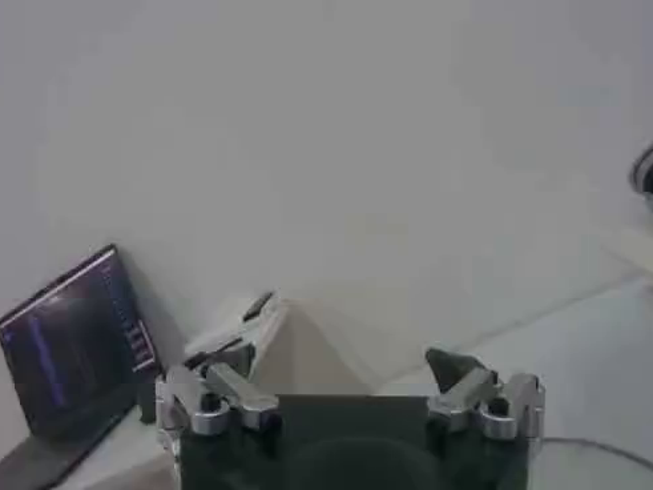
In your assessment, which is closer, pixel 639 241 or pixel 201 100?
pixel 639 241

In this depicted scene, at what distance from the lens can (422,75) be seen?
61.4 centimetres

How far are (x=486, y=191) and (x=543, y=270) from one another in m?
0.149

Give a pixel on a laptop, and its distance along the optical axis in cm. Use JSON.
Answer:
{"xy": [72, 340], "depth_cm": 81.2}

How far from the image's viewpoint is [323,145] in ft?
2.196

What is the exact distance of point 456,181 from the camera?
0.646 metres

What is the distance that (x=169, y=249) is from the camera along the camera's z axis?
77.1 centimetres

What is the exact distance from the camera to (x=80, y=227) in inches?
31.24

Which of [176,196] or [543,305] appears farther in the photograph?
[176,196]

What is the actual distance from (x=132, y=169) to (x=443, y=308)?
569 mm

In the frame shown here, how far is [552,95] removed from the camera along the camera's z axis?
58.8cm

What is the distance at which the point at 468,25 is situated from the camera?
0.585m

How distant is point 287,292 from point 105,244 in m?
0.350

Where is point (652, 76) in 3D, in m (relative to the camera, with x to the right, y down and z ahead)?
(0.414, -0.214, 0.559)

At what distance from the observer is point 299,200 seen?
27.60 inches

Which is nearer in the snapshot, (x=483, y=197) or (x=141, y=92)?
(x=483, y=197)

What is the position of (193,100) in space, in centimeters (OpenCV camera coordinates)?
(-21.1, -22.8, 68.9)

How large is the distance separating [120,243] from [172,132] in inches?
9.04
